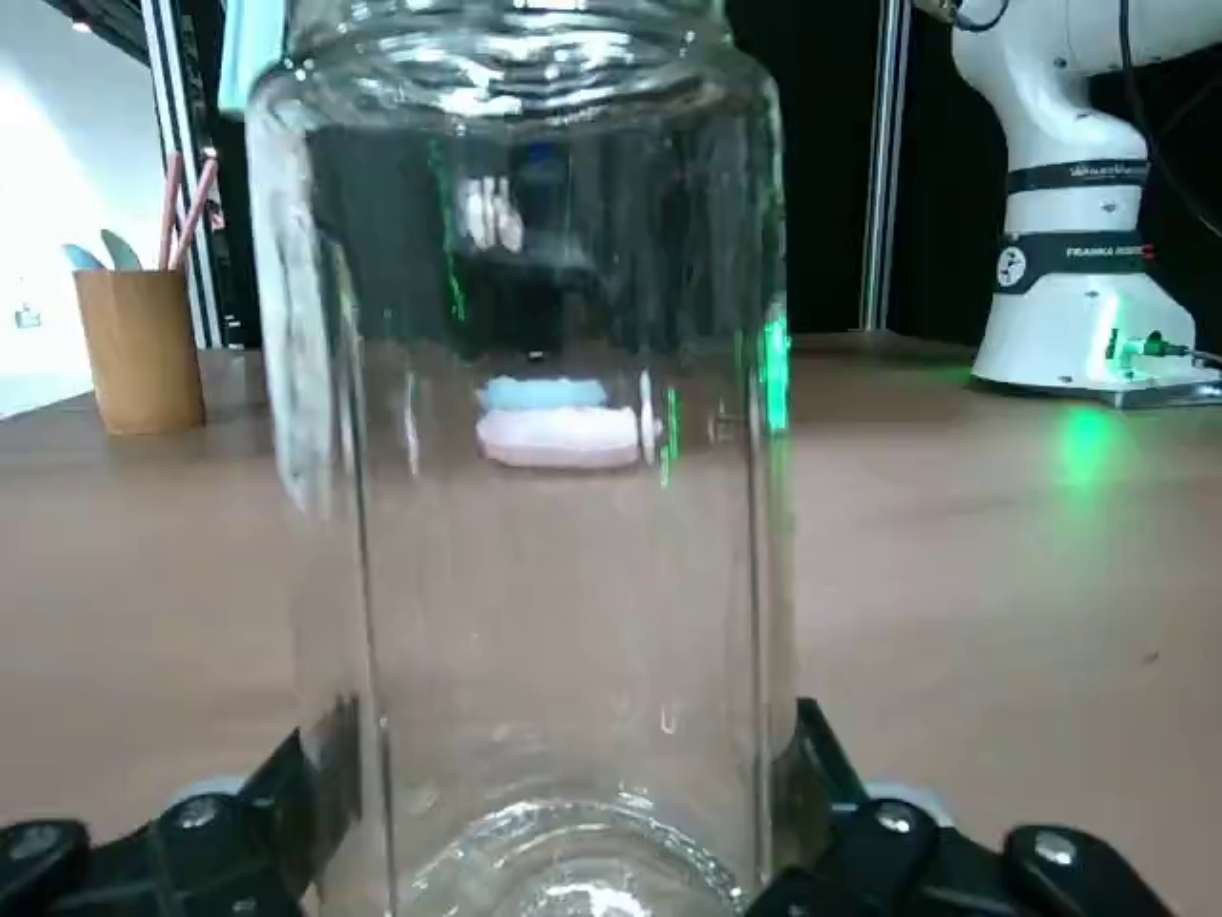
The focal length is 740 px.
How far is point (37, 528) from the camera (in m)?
0.389
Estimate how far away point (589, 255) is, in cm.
10.3
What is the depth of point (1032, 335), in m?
0.684
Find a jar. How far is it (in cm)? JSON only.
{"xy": [520, 224], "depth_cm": 10.1}
